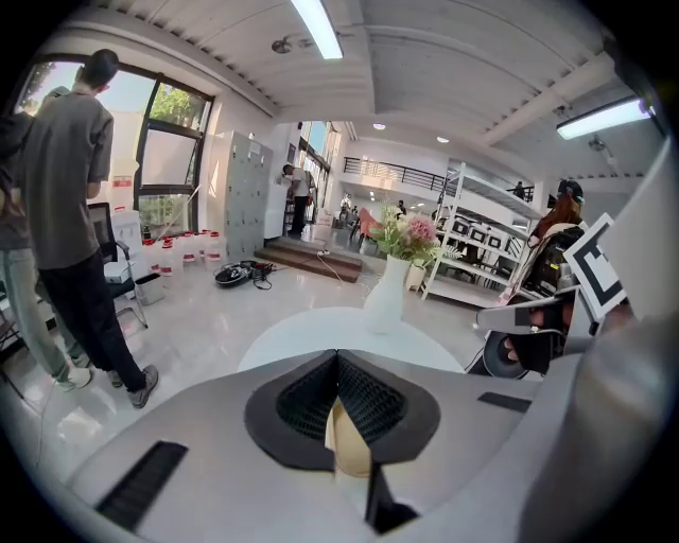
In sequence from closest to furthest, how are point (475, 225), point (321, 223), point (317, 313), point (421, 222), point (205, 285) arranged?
point (421, 222)
point (317, 313)
point (205, 285)
point (475, 225)
point (321, 223)

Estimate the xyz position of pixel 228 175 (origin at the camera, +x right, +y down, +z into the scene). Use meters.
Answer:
(-1.319, -1.224, 1.583)

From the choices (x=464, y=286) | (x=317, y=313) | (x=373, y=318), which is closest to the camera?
(x=373, y=318)

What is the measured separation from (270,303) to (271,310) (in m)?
0.100

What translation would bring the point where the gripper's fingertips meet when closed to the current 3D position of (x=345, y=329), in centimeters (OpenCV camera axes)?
(1.9, 8.8, 28.0)

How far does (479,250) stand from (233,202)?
4.044 metres

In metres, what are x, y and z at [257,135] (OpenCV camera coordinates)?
(-1.355, -2.433, 2.105)

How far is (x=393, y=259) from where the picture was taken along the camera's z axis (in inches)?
13.60

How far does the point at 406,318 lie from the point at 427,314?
371 mm

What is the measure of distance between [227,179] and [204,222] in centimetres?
75.1

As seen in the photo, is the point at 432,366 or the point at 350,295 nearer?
the point at 432,366

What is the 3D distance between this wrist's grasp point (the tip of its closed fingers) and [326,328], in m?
0.286

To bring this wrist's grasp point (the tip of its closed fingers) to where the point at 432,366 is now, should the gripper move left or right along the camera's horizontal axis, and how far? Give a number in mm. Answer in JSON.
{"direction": "right", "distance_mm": 216}

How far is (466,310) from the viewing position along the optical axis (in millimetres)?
2015

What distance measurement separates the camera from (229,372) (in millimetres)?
763

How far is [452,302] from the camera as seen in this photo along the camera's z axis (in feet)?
7.181

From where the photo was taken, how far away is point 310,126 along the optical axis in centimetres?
372.6

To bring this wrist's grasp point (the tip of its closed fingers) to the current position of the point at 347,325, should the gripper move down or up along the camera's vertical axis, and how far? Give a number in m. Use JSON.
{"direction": "down", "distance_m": 0.083}

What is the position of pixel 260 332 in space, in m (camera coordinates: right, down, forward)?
(-0.567, 0.453, 1.116)

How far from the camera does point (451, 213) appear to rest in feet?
5.649

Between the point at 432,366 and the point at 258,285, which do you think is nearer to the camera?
the point at 432,366

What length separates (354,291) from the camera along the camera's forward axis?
203.5cm

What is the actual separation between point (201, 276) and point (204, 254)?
1.066 feet

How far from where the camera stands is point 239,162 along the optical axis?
5.402 feet

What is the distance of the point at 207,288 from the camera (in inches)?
55.71

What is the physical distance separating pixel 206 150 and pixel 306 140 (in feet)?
10.754

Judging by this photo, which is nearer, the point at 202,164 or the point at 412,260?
the point at 412,260
